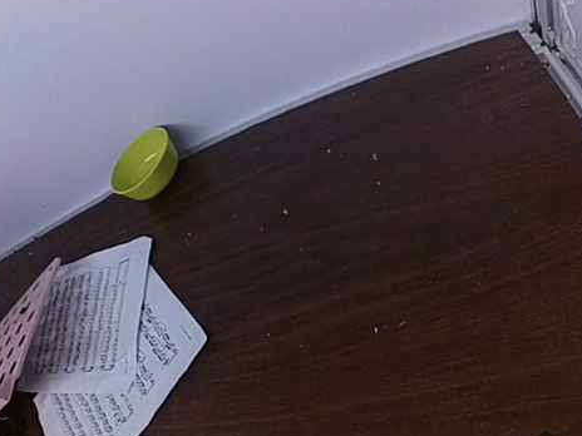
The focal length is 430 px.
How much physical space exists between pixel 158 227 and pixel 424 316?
1.233 feet

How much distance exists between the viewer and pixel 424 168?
0.409 m

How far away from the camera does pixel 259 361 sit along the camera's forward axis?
0.388 metres

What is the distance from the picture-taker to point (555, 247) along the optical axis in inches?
12.04

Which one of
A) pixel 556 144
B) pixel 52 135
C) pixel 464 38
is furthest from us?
pixel 52 135

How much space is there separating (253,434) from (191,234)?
0.259 meters

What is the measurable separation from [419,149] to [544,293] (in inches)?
7.79

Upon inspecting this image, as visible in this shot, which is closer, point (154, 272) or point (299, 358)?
point (299, 358)

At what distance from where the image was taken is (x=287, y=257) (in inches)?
17.05

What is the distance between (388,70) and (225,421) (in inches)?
17.59

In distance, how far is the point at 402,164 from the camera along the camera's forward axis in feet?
1.393

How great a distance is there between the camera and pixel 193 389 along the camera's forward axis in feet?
1.334

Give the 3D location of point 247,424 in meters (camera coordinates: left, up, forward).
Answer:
(0.043, -0.188, 0.360)

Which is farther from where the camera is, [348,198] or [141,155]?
[141,155]

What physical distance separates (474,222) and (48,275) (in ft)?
1.886

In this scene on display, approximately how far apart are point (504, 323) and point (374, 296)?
0.117 meters

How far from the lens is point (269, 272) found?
1.429ft

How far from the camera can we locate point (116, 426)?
43.0 cm

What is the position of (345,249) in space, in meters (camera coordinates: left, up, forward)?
(-0.052, -0.031, 0.404)

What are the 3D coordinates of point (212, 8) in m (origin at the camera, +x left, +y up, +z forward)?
(0.098, 0.250, 0.464)

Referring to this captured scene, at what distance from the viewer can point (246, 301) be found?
0.430 meters

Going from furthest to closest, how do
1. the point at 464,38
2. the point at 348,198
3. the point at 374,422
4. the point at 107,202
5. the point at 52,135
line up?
the point at 107,202, the point at 52,135, the point at 464,38, the point at 348,198, the point at 374,422

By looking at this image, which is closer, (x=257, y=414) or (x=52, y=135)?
(x=257, y=414)
